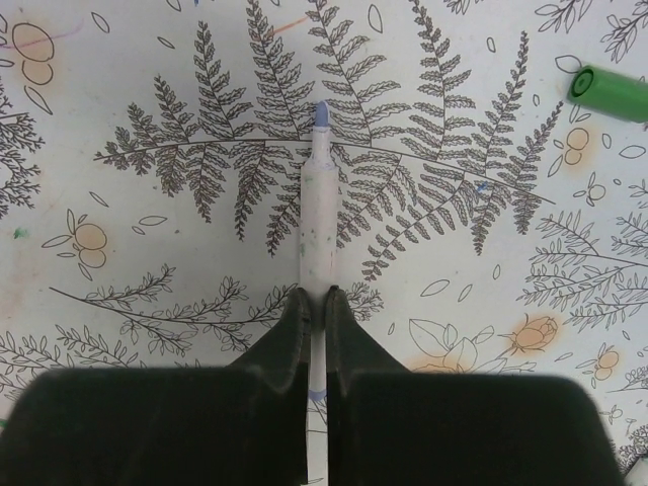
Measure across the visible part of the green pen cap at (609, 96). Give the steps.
Physical size ≈ 1.3 cm
Edge pixels: (605, 113), (617, 73)
Apparent size = √((617 − 605)² + (113 − 73)²) = 42 px
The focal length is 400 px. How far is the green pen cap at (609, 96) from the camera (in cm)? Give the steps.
Distance from the camera = focal length × physical size / apparent size = 400 × 1.3 / 42 = 12.4 cm
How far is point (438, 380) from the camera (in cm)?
3.4
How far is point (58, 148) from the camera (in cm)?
12.5
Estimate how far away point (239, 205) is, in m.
0.138
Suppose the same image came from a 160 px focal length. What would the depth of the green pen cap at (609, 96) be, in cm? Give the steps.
Distance from the camera = focal length × physical size / apparent size = 160 × 1.3 / 42 = 5.0 cm
